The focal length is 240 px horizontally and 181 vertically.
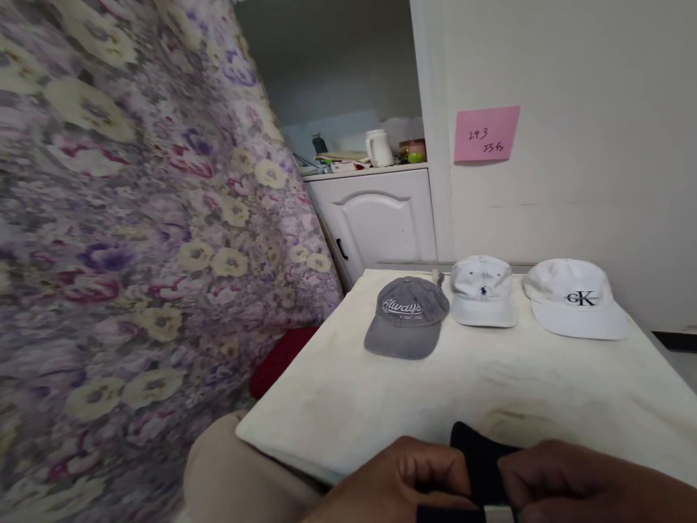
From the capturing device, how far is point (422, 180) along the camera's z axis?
65.6 cm

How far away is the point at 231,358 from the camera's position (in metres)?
0.756

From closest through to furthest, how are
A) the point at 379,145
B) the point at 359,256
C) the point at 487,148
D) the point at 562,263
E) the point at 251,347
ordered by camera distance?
the point at 562,263, the point at 487,148, the point at 379,145, the point at 251,347, the point at 359,256

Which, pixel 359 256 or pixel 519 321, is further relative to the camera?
pixel 359 256

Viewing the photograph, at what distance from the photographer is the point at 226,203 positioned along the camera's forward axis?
66.6 centimetres

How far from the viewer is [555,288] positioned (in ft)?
1.439

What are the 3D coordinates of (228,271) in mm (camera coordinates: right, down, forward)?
(-293, 32, 687)

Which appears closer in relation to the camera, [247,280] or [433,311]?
[433,311]

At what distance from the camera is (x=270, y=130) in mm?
700

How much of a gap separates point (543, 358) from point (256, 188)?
90.0 cm

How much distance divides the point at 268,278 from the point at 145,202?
1.221ft

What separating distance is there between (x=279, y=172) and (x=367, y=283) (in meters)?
0.512

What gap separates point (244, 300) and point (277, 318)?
0.533ft

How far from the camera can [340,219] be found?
92.0cm

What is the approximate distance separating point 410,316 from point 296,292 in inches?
22.37

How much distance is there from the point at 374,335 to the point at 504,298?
0.324 metres

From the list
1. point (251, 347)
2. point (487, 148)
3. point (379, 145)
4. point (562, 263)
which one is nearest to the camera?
point (562, 263)

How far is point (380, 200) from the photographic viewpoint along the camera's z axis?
774 millimetres

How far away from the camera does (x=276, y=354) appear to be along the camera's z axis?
0.868 metres

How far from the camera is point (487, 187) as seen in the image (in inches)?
23.41

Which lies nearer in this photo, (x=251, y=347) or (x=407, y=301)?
(x=407, y=301)

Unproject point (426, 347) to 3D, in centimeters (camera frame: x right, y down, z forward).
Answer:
(16.2, 23.5, 46.5)

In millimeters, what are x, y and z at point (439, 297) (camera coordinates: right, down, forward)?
(214, 114, 521)
